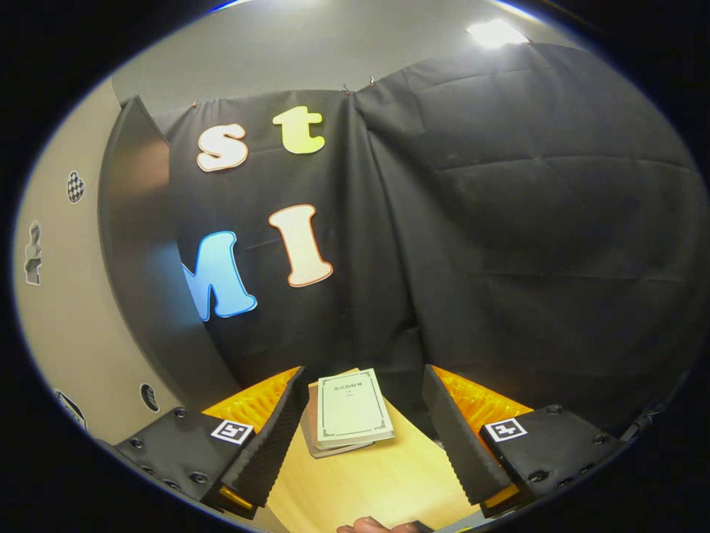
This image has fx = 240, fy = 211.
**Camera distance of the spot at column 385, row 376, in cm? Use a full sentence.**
The z-distance from the camera to the spot at column 385, row 376 is 88.7 cm.

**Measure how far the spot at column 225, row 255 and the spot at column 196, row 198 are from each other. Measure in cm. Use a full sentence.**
The segment joining the spot at column 225, row 255 and the spot at column 196, row 198 has a length of 25.3 cm.

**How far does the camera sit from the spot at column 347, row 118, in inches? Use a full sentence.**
The depth of the spot at column 347, row 118 is 34.3 in.

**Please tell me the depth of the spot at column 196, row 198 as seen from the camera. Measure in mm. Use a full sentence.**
In this image, the depth of the spot at column 196, row 198 is roughly 628 mm.

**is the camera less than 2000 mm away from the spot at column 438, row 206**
Yes

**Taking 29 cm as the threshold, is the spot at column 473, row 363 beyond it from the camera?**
Yes

